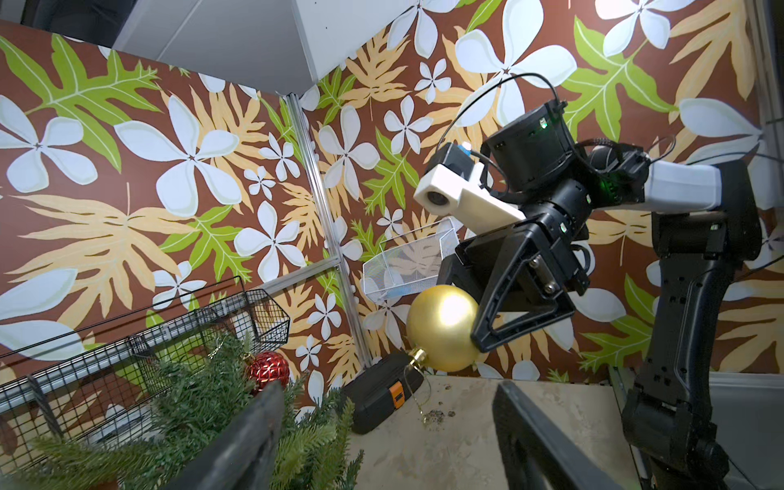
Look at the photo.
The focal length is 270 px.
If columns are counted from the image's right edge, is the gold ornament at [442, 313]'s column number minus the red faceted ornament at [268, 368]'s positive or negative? negative
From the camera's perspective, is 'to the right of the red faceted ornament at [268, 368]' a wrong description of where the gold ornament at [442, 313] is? no
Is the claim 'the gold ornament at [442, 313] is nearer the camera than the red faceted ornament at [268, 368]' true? yes
